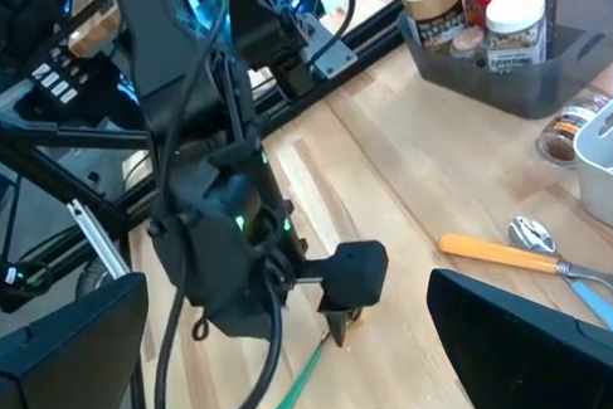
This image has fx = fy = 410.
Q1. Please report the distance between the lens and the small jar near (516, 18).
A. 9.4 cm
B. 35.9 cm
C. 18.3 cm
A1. B

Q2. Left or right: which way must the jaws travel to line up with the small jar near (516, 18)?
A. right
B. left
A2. A

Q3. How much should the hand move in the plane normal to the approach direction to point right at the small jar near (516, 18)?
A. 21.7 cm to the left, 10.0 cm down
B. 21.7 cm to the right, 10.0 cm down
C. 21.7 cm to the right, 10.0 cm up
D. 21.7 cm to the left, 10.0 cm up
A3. C

